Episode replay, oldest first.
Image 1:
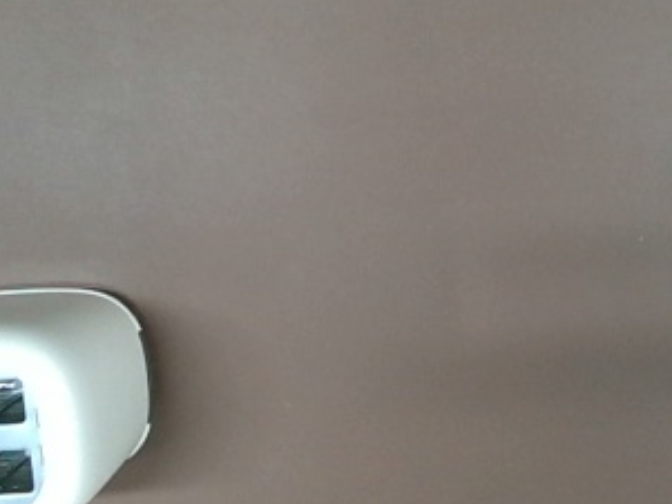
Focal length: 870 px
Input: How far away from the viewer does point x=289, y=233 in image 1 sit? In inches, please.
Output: That's 25.3 inches.
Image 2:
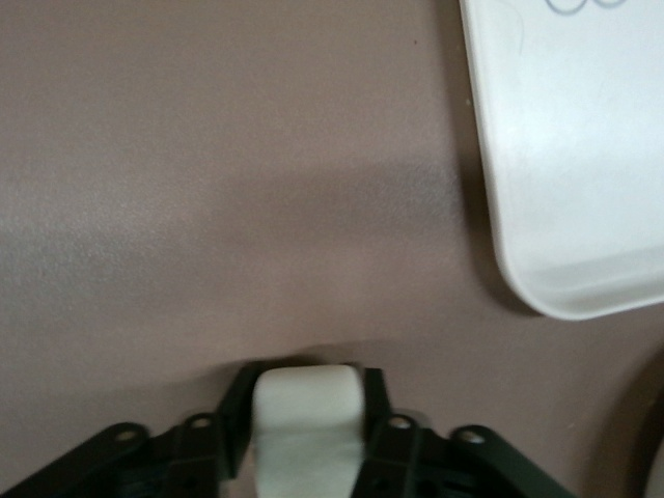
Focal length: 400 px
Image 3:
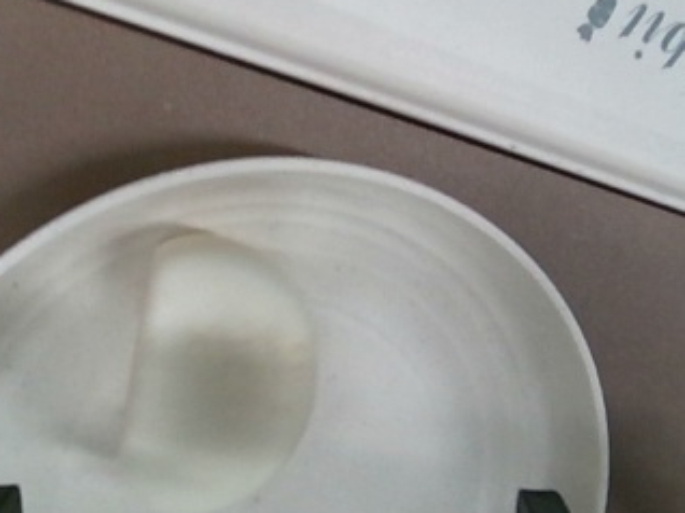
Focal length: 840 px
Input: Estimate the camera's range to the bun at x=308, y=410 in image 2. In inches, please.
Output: Roughly 4.9 inches from the viewpoint.
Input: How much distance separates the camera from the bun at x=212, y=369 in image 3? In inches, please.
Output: Somewhere near 8.4 inches.
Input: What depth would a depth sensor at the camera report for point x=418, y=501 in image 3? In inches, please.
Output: Around 9.6 inches.
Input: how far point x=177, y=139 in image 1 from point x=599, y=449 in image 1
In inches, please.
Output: About 15.5 inches.
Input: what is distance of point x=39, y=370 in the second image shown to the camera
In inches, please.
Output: Roughly 5.8 inches from the viewpoint.
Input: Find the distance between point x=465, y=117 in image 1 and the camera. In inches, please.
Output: The camera is 24.9 inches from point x=465, y=117 in image 1.
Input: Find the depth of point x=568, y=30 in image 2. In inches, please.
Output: Roughly 6.3 inches from the viewpoint.
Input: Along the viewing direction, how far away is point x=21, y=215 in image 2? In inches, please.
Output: Close to 5.6 inches.
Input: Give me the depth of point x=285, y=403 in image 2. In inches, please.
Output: Roughly 5.0 inches from the viewpoint.
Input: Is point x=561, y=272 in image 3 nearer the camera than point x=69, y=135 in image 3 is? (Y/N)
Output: N
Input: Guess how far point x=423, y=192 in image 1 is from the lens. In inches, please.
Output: 25.1 inches from the camera.
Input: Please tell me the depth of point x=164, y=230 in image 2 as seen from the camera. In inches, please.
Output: 5.9 inches or so.
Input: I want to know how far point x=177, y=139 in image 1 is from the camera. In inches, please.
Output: 25.2 inches from the camera.
